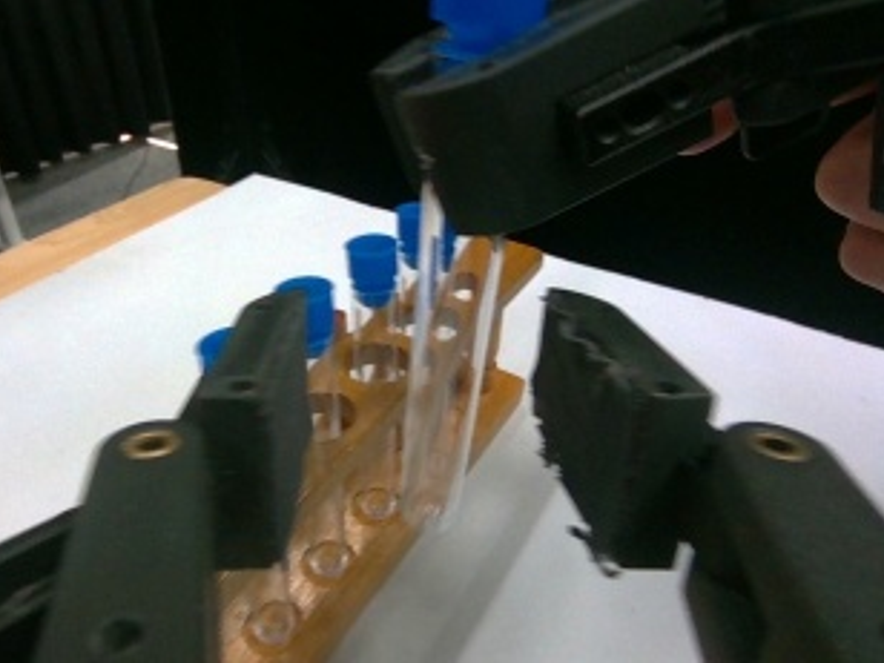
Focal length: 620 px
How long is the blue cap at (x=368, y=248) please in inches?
Best guess, 0.9in.
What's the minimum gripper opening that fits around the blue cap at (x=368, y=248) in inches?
The blue cap at (x=368, y=248): about 0.6in.
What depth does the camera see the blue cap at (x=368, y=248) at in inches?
Around 7.6in.
